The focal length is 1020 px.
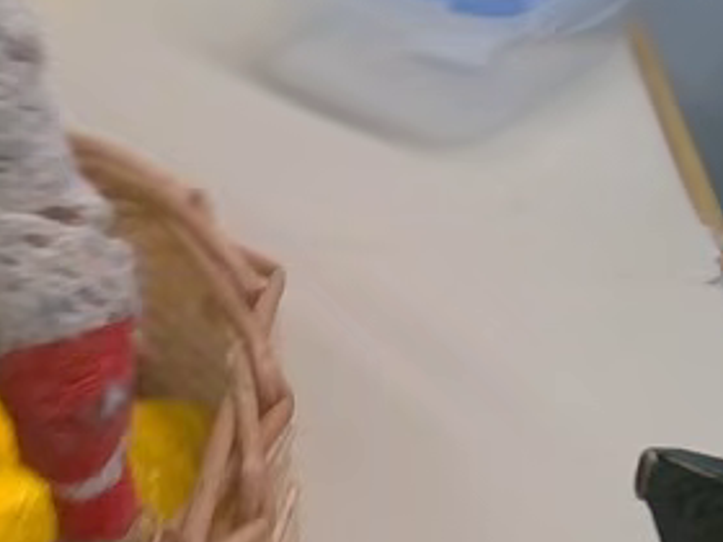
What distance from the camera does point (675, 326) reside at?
42.0cm

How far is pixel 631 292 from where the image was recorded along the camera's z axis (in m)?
0.43

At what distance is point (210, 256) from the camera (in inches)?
9.24

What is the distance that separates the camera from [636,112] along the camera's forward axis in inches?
21.88

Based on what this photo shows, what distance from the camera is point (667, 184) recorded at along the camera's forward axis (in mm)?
504

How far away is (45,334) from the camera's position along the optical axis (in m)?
0.12

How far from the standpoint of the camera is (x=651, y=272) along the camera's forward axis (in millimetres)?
446

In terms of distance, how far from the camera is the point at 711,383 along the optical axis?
15.49 inches

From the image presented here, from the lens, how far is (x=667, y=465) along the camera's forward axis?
102 millimetres
